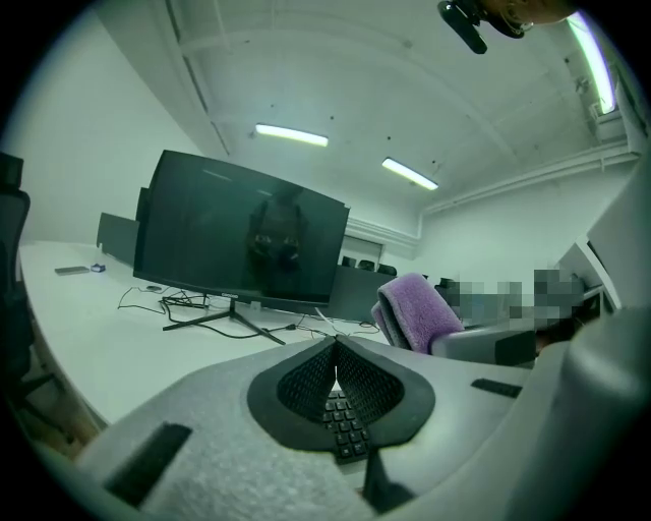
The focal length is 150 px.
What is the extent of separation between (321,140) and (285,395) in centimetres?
279.3

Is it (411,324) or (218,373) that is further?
(411,324)

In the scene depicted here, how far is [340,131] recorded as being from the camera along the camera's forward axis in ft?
7.750

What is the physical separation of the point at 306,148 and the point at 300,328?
361.1cm

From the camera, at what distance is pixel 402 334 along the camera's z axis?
4.53 inches

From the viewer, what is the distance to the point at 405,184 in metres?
3.303

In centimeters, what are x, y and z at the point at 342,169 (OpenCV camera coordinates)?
(26.3, -215.3, 333.9)

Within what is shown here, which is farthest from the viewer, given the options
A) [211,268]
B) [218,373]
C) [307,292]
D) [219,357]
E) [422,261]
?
[422,261]

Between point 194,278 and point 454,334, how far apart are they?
0.514 meters

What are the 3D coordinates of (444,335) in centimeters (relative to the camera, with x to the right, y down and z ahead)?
(8.7, 5.8, 9.6)

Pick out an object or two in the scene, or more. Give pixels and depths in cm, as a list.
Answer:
- cloth [417, 310]: 11.1 cm

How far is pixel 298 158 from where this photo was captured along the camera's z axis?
3.218m

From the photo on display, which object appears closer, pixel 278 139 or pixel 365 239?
pixel 278 139

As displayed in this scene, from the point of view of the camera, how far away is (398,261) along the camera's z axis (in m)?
3.905

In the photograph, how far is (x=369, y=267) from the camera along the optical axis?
2811 millimetres

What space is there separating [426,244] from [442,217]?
2.532 feet

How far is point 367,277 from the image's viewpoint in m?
0.668

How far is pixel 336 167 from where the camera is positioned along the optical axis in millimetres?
3311
